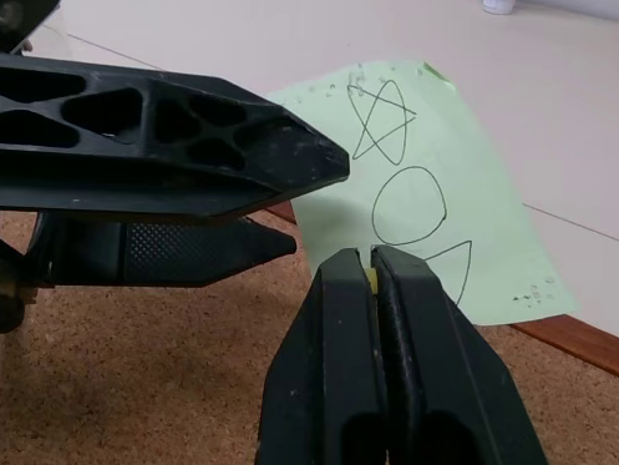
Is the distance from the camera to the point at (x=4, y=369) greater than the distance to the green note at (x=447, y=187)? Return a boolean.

true

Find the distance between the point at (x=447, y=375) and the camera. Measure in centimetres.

I'd estimate 6.2cm.

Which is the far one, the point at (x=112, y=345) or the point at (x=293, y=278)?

The point at (x=293, y=278), it's more distant.

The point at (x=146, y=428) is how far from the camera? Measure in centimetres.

It's about 16.3cm away.

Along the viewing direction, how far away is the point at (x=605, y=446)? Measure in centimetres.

Roughly 16.4cm.

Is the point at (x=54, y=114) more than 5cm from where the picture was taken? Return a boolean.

true

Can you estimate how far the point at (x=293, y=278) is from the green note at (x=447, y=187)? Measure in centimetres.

roughly 9.1cm

